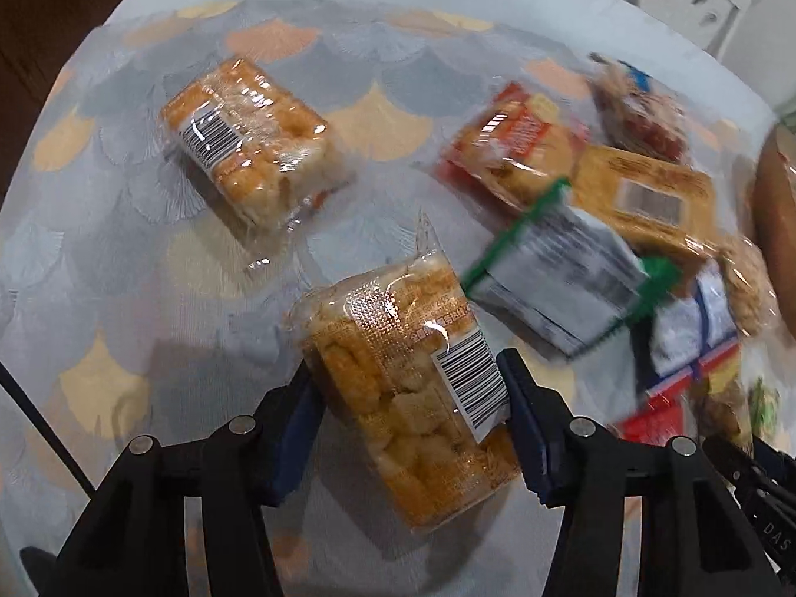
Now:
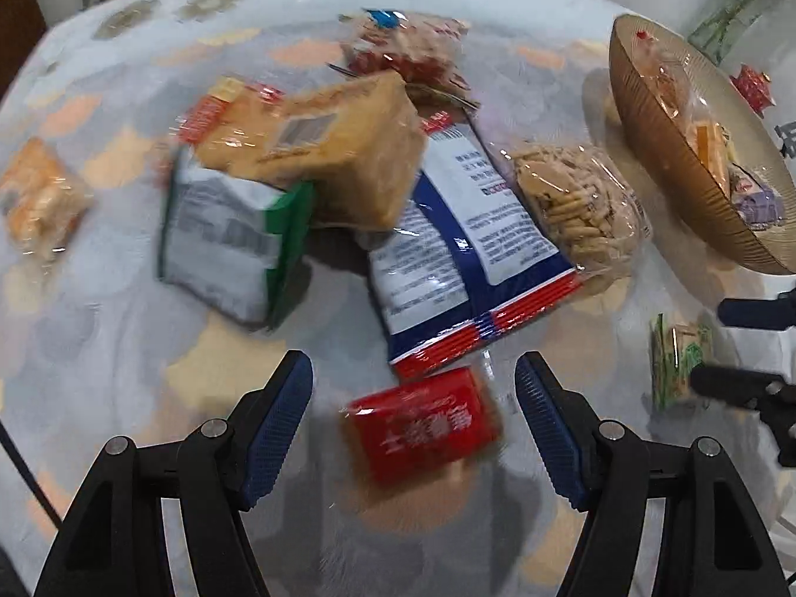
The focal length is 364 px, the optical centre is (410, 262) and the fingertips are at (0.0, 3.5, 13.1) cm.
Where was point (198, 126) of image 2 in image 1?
[523, 138]
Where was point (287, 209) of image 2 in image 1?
[657, 278]
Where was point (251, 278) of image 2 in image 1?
[597, 322]
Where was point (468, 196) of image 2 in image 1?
[706, 277]
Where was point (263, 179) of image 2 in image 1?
[625, 238]
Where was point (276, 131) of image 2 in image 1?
[616, 187]
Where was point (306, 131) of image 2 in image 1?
[656, 205]
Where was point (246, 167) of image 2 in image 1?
[603, 217]
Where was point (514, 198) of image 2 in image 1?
[722, 282]
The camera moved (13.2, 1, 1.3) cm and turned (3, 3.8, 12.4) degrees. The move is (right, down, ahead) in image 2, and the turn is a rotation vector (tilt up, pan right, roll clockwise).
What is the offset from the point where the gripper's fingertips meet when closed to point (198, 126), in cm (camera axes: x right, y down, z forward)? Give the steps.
Match in image 1: (523, 138)
Lens distortion: too large to triangulate
Depth: about 14.6 cm
Right of the camera: about -10.3 cm
Down from the camera: about -6.6 cm
From the fingertips = (right, down, depth) - fingertips = (-10.3, -6.6, 14.6) - (0.0, 3.5, 13.1) = (-10.3, -10.1, 1.5) cm
Would closing now pinch that exact spot? no
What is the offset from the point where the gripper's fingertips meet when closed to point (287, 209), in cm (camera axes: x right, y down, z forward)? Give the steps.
Match in image 1: (657, 278)
Lens distortion: too large to triangulate
Depth: about 11.4 cm
Right of the camera: about -4.1 cm
Down from the camera: about -1.8 cm
From the fingertips = (right, down, depth) - fingertips = (-4.1, -1.8, 11.4) - (0.0, 3.5, 13.1) = (-4.1, -5.3, -1.7) cm
Would closing now pinch that exact spot? no
